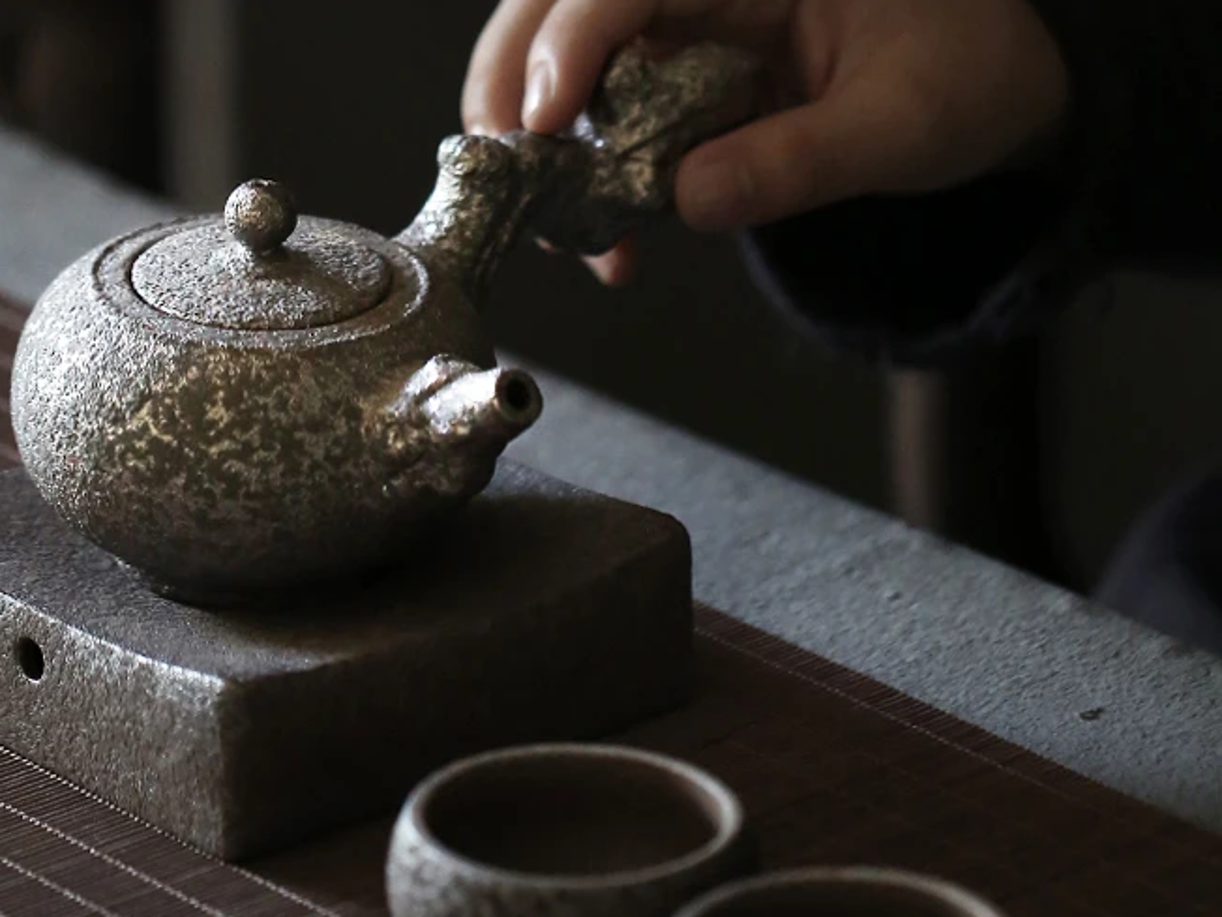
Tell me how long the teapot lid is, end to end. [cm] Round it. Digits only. 6
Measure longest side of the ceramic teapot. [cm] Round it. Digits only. 17
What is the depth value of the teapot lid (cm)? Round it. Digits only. 86
